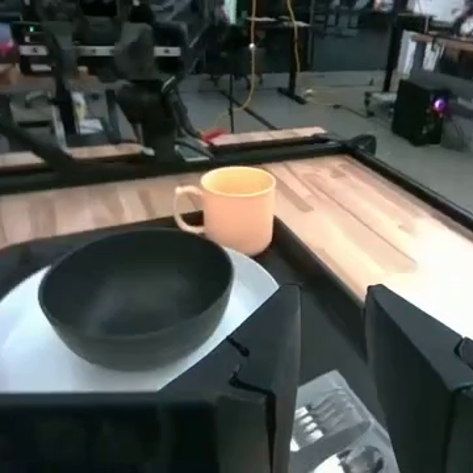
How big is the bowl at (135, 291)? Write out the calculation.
True size: about 14.4 cm
Edge pixels: (59, 336), (225, 254)
Size in pixels = sqrt((225 - 59)^2 + (336 - 254)^2) = 185 px
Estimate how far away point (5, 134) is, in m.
0.60
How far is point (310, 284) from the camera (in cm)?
48.2
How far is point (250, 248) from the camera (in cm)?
51.4
